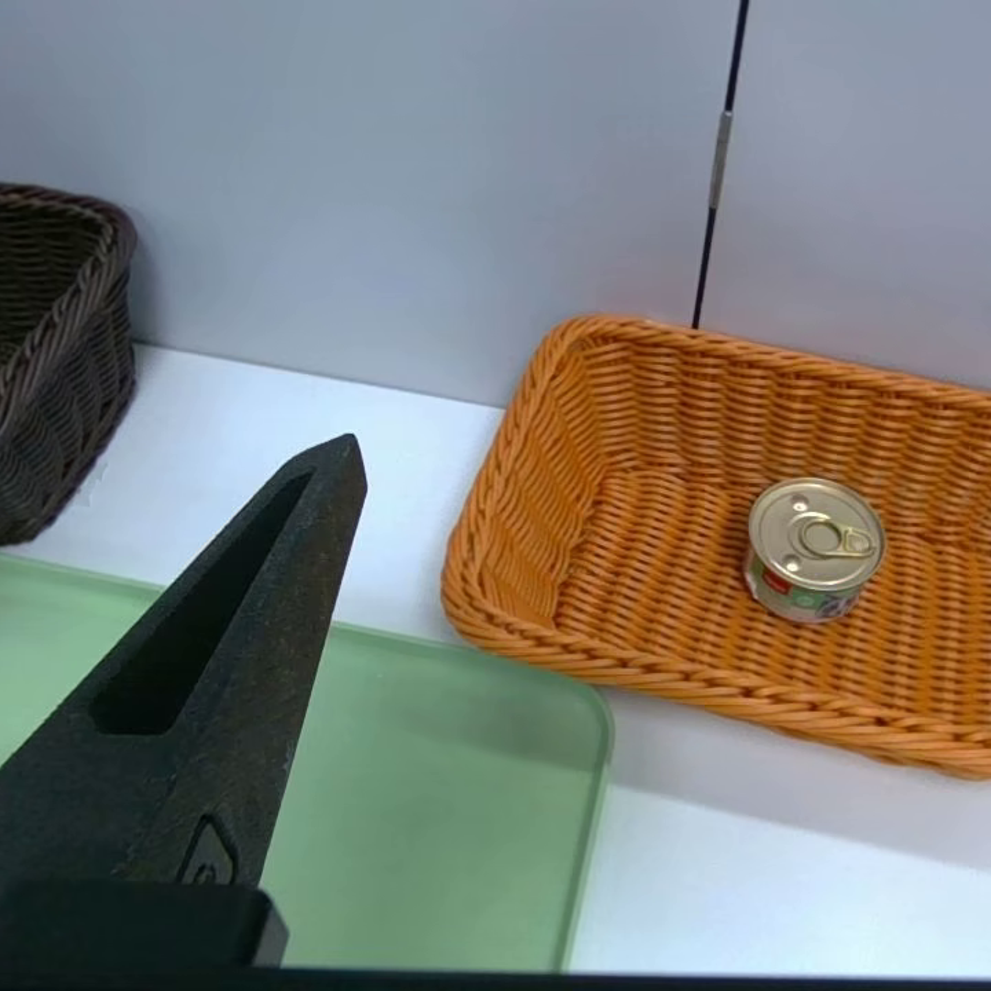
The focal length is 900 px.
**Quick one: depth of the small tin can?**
roughly 441mm

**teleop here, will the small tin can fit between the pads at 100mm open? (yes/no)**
yes

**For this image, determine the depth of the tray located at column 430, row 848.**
roughly 379mm

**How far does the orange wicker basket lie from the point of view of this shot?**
roughly 483mm

